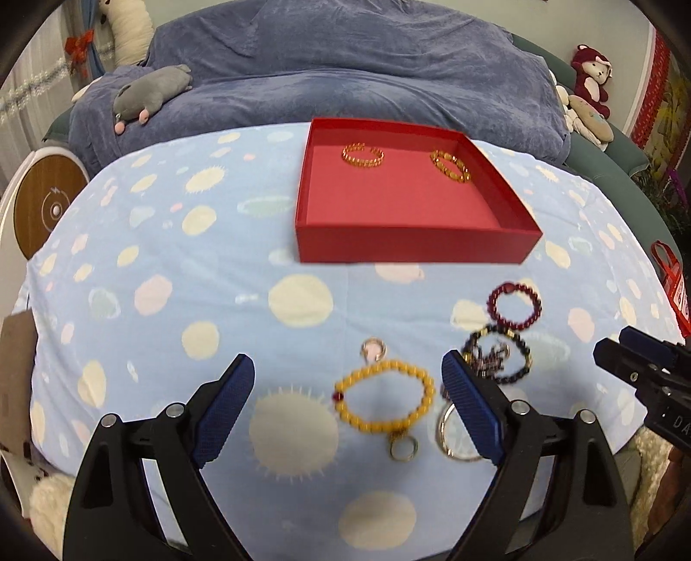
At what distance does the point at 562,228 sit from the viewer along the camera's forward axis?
0.305 m

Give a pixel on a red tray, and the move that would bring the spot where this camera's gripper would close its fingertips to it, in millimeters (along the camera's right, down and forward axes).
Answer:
(410,248), offset (56, -62, 94)

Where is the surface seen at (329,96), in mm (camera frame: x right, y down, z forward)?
(-54, -612, 731)

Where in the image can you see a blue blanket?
[346,65]

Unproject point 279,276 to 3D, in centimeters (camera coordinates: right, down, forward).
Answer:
(-5.8, -0.3, 22.8)

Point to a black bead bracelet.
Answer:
(525, 360)

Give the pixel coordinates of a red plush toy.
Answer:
(592, 78)

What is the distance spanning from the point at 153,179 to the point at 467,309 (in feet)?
1.563

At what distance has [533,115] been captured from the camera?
83.6cm

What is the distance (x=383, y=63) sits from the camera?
0.892 m

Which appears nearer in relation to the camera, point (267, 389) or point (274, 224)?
point (267, 389)

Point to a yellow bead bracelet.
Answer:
(380,366)

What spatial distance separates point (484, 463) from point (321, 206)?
287 mm

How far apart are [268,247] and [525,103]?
1.393m

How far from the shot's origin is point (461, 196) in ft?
1.038

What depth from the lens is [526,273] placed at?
245 millimetres

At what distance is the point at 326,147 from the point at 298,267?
232mm

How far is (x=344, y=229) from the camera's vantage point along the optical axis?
202 mm

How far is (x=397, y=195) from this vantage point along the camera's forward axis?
12.01 inches

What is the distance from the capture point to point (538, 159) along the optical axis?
86.4 cm

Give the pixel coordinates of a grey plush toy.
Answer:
(151, 91)

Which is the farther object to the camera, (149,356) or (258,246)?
(258,246)

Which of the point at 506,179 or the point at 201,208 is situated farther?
the point at 506,179
